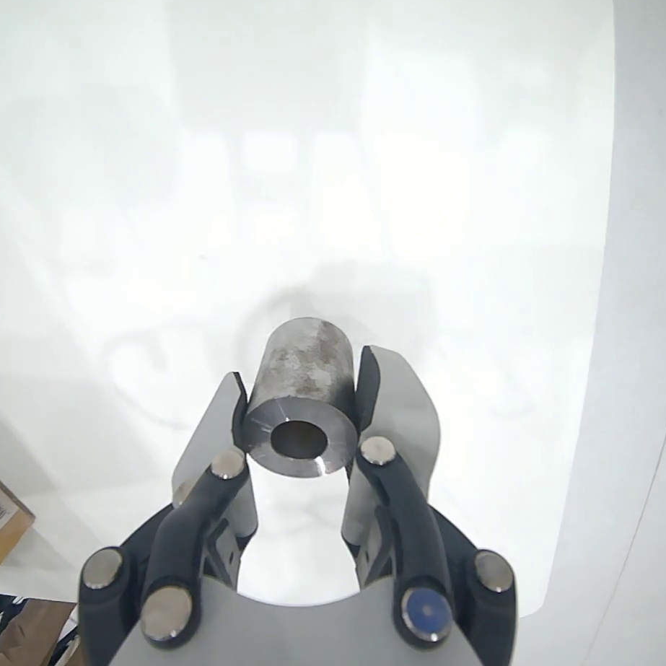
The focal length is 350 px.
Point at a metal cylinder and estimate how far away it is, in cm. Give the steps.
Position in the image: (299, 424)
Edge pixels: (250, 401), (353, 394)
Span in pixels = √((353 - 250)² + (401 - 394)²) = 103 px
True span ≈ 3.0 cm
Depth = focal length · true span / span in pixels = 350 · 3.0 / 103 = 10.2 cm
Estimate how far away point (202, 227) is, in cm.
15.1
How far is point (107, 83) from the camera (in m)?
0.126
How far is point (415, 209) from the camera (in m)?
0.135
